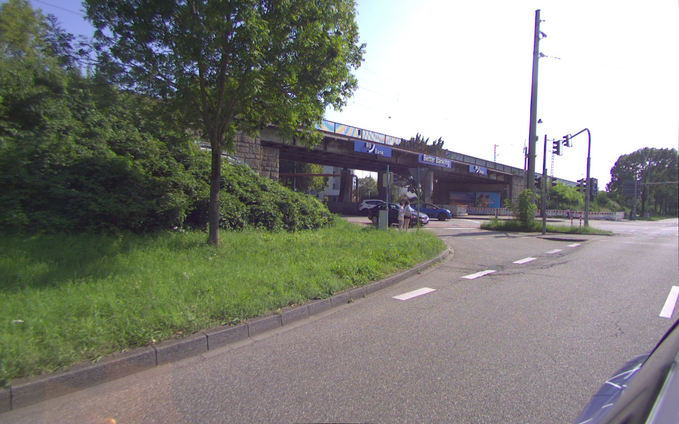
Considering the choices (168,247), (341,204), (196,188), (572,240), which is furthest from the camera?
(341,204)

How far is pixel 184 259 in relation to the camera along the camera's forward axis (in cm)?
701

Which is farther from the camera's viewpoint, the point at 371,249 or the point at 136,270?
the point at 371,249

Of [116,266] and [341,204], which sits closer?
[116,266]

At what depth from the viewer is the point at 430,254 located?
31.0 feet

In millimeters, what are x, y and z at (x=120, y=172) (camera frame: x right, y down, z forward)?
(-6054, -956, 9903)

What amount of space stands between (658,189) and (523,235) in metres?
72.4

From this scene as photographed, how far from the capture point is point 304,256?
7951 mm

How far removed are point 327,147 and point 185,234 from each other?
839 inches

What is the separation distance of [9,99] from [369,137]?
24.4 m

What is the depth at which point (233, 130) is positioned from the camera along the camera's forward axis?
11314mm

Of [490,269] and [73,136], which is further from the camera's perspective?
[73,136]

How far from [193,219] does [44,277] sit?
5408 millimetres

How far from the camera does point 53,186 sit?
27.2ft

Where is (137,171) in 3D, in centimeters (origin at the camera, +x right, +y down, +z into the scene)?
(-576, -103, 1024)

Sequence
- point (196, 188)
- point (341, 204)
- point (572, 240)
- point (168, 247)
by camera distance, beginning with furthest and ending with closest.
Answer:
point (341, 204), point (572, 240), point (196, 188), point (168, 247)

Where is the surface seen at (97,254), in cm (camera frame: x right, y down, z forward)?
(-432, 82, 639)

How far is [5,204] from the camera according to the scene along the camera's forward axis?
7535 mm

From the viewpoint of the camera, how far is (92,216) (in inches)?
311

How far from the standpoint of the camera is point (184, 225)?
31.5 feet

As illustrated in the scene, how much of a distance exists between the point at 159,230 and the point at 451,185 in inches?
2033

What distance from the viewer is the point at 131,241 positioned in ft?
24.7

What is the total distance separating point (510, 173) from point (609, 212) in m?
14.1
